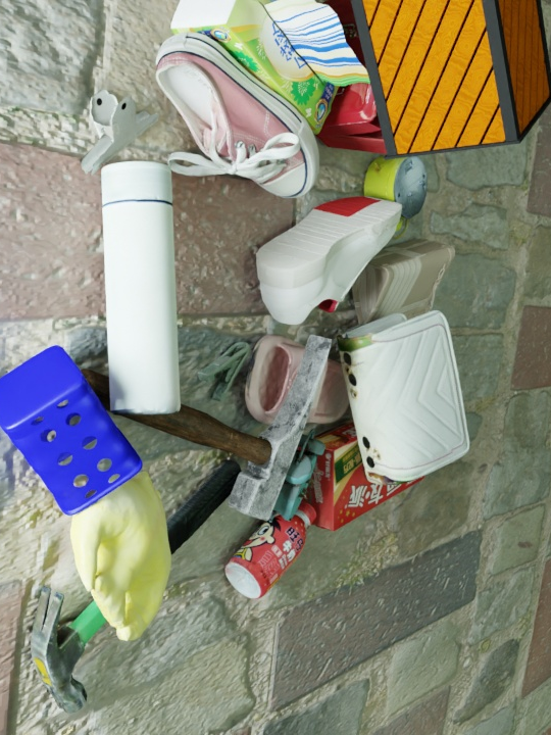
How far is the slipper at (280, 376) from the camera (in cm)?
114.1
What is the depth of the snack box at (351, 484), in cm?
127.9
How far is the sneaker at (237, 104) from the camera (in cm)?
94.3
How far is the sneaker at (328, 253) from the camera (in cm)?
112.2
